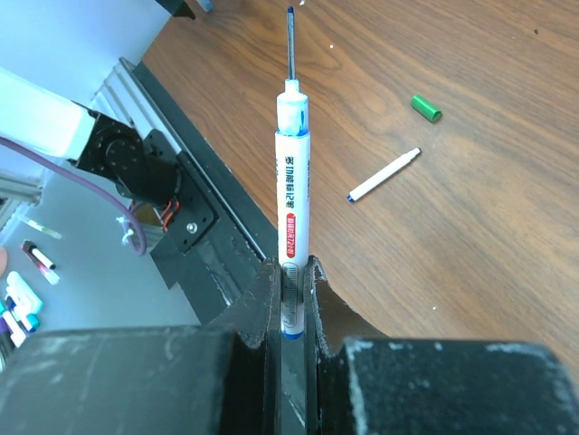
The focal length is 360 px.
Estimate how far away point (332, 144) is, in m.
0.393
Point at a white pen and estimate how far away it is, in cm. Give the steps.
Position in the image: (404, 159)
Edge pixels: (348, 199), (419, 149)
Span in the image = sqrt((419 - 348)**2 + (199 - 149)**2) = 87 px
True span ~ 8.3 cm
Distance = focal length * true span / span in the image = 360 * 8.3 / 87 = 34.3 cm
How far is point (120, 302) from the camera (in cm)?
50.3
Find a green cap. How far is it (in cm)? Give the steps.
Position in the image: (427, 109)
Edge pixels: (411, 99), (439, 118)
Span in the image = sqrt((439 - 411)**2 + (118 - 99)**2) = 34 px
True span ~ 3.3 cm
Distance = focal length * true span / span in the image = 360 * 3.3 / 34 = 34.9 cm
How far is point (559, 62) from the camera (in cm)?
30.2
